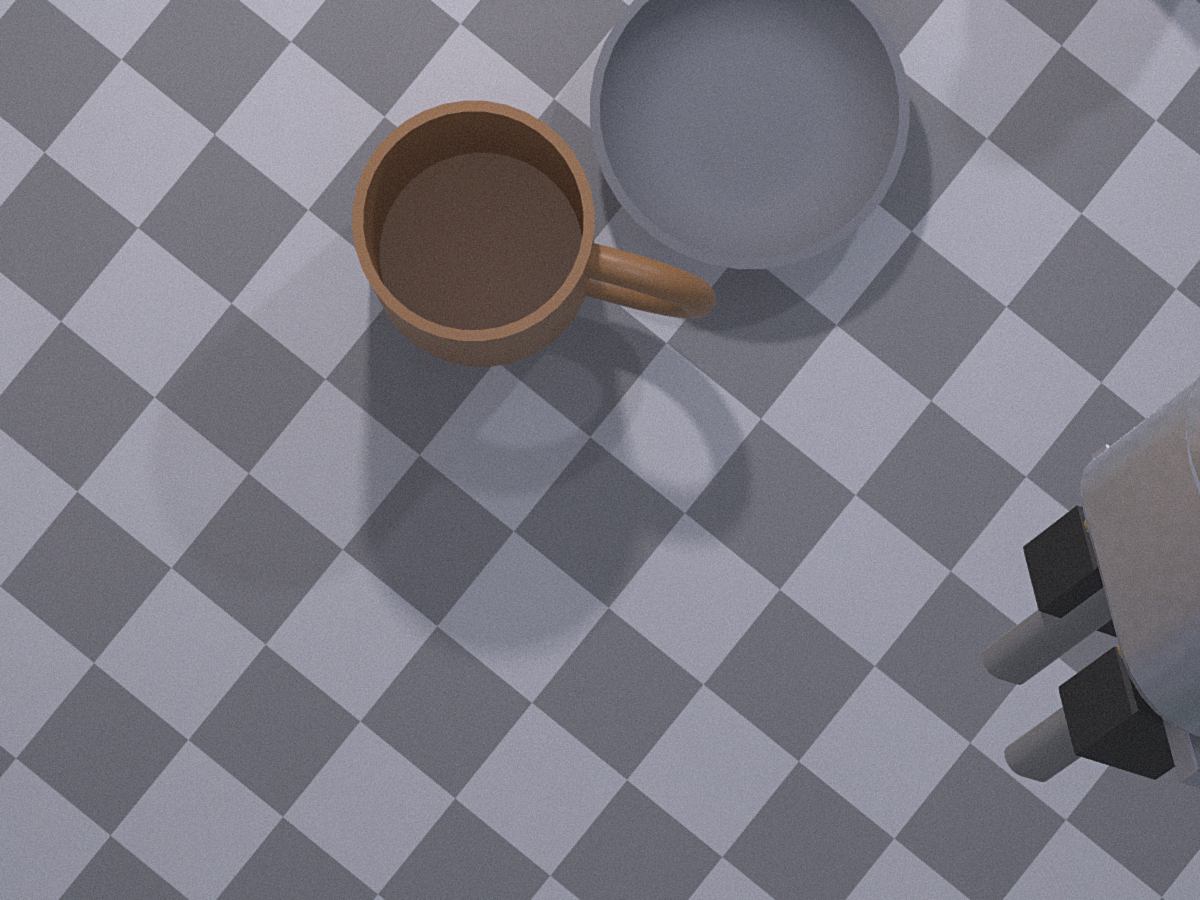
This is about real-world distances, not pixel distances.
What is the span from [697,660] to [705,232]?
0.125 metres

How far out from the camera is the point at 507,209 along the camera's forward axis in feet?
3.158

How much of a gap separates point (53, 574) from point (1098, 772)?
311 millimetres

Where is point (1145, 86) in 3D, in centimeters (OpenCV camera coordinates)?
(16.2, -10.8, 97.0)

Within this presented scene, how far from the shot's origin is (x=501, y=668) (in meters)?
0.958

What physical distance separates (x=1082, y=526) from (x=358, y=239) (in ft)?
0.774

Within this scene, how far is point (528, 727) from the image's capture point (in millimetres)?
957

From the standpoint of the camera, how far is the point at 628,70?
957 mm

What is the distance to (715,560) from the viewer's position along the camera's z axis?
96.0 centimetres

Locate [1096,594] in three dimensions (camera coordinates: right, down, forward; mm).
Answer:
(114, 33, 753)

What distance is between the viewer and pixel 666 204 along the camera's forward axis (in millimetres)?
957

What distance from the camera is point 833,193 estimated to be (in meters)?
0.959

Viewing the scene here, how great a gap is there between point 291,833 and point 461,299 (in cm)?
16.4

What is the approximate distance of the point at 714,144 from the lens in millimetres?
964
